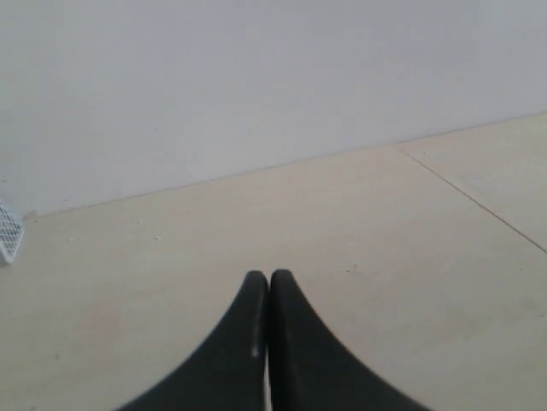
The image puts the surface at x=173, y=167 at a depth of 652 mm.
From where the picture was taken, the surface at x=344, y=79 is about 641 mm away.
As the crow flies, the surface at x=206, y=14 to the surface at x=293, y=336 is 544 mm.
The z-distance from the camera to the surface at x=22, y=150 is 591 mm.
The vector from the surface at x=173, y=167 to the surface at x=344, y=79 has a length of 294 mm.
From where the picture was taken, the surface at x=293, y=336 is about 82 mm away.
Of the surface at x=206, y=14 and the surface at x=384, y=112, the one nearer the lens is the surface at x=206, y=14.
